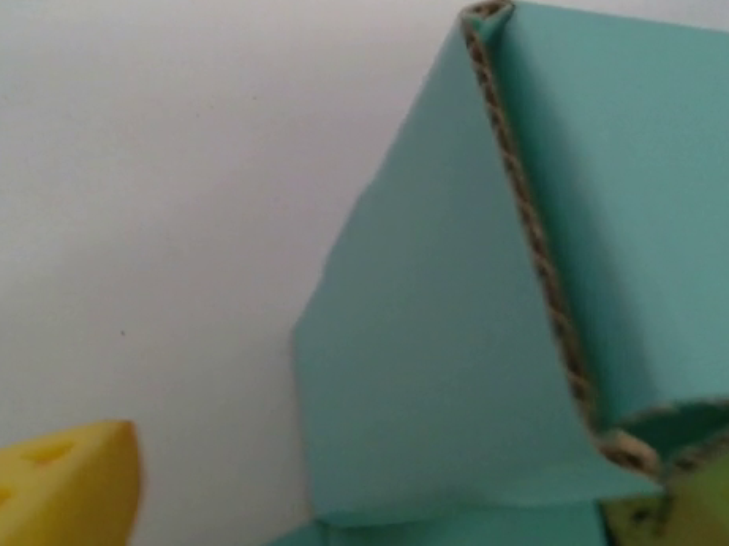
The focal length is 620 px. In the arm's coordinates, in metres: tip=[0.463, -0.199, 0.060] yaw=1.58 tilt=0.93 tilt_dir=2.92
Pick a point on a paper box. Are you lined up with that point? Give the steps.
Paper box: pixel (598, 263)
Spot straight below the gripper: (369, 451)
Offset right in the image ≈ 0.005 m
Offset up in the image ≈ 0.012 m
Image right, in the arm's axes = (cos(yaw), sin(yaw)) = (cos(1.58), sin(1.58)) = (-0.009, 1.000)
Image up, in the arm's axes = (-sin(yaw), cos(yaw)) = (-1.000, -0.009)
Move = offset right × image right + offset up × image up = 0.005 × (-0.009, 1.000) + 0.012 × (-1.000, -0.009) = (-0.012, 0.005) m
Goal = tip + move = (0.463, -0.199) + (-0.012, 0.005) = (0.451, -0.194) m
Distance to move = √((-0.012)² + 0.005²) = 0.013 m
Lined up (within 0.02 m)? 0.013 < 0.02, so yes
